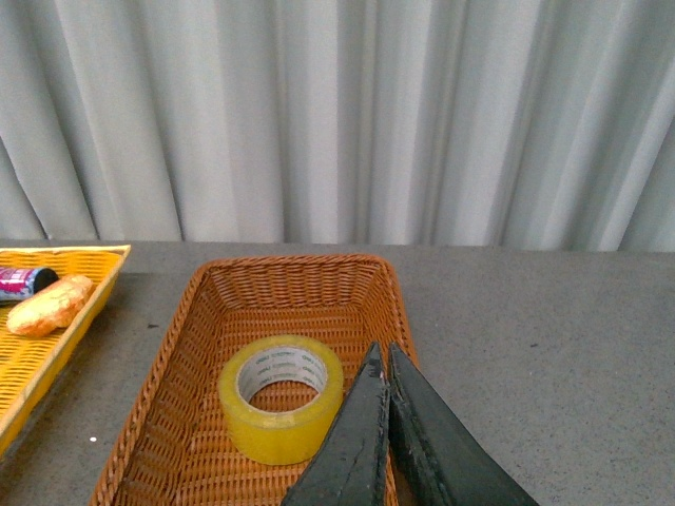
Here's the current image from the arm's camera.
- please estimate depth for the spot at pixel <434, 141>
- 0.626 m
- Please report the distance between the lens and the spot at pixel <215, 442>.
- 0.370 m
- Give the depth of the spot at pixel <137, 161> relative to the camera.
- 0.608 m
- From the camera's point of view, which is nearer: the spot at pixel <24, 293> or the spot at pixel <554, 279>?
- the spot at pixel <24, 293>
